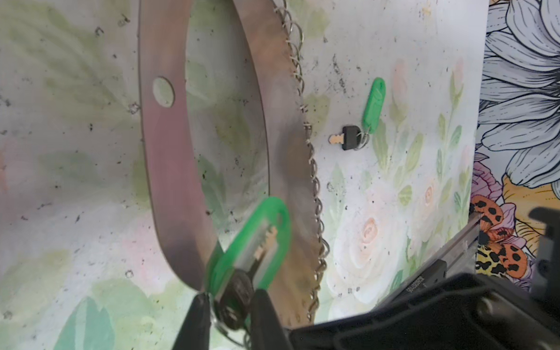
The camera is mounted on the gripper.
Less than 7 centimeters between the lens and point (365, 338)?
No

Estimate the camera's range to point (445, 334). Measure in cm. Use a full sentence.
Point (445, 334) lies at roughly 12.8 centimeters from the camera.

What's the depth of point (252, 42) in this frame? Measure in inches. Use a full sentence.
Measured from the camera, point (252, 42) is 6.4 inches away.

